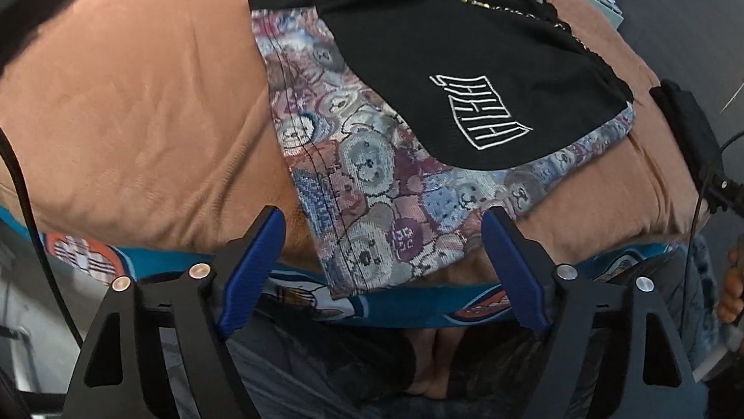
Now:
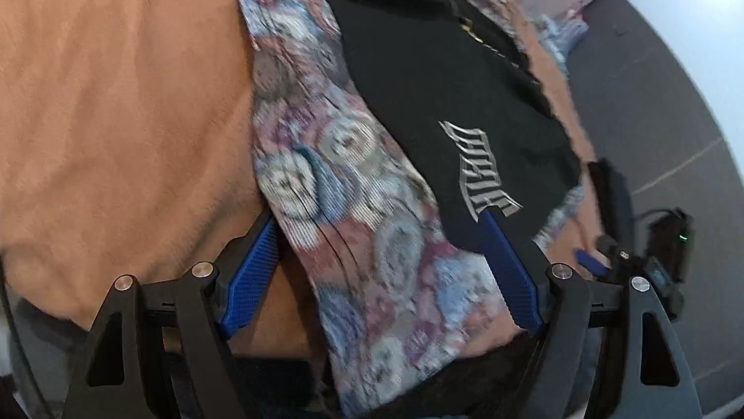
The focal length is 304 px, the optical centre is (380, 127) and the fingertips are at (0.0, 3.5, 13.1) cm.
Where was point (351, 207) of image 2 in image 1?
[330, 134]
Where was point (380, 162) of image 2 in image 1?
[359, 108]
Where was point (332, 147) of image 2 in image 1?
[329, 108]
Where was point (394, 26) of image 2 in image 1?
[383, 18]
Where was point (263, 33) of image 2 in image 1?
[271, 54]
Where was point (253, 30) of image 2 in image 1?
[264, 54]
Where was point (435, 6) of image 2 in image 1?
out of view
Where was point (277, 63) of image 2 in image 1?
[282, 68]
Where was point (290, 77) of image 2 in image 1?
[293, 74]
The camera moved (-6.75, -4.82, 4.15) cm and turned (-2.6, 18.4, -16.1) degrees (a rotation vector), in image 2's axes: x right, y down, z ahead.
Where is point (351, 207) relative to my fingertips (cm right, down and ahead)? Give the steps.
Match in image 1: (330, 134)
Lens distortion: small
Without the rotation = (330, 134) rotated by (2.6, -18.4, 16.1) degrees = (223, 90)
Shift in x = 223 - 351 = -128 px
Pixels from centre = 223 - 380 = -157 px
Depth = (focal length * move right - pixels from centre * move ahead) / shift = (304 * (-6.75) - (-157) * 4.15) / (-128) = (-2052 - (-651.55)) / (-128) = -1400.45 / (-128) = 10.9 cm
Right of the camera = (x - centre x) * depth / focal length = (351 - 380) * 10.9 / 304 = -1.0 cm
Down from the camera = (y - centre y) * depth / focal length = (207 - 127) * 10.9 / 304 = 2.9 cm
From the fingertips = (right, down, depth) - fingertips = (-1.0, 2.9, 10.9) - (0.0, 3.5, 13.1) = (-1.0, -0.6, -2.2) cm
Would the fingertips close on that exact spot? maybe
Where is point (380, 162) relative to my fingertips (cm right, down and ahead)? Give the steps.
Match in image 1: (359, 108)
Lens distortion: small
Without the rotation = (359, 108) rotated by (2.6, -18.4, 16.1) degrees = (265, 72)
Shift in x = 265 - 380 = -115 px
Pixels from centre = 265 - 380 = -115 px
Depth = (focal length * move right - pixels from centre * move ahead) / shift = (304 * (-6.75) - (-115) * 4.15) / (-115) = (-2052 - (-477.25)) / (-115) = -1574.75 / (-115) = 13.7 cm
Right of the camera = (x - centre x) * depth / focal length = (380 - 380) * 13.7 / 304 = 0.0 cm
Down from the camera = (y - centre y) * depth / focal length = (162 - 127) * 13.7 / 304 = 1.6 cm
From the fingertips = (right, down, depth) - fingertips = (0.0, 1.6, 13.7) - (0.0, 3.5, 13.1) = (0.0, -1.9, 0.6) cm
Would the fingertips close on that exact spot? maybe
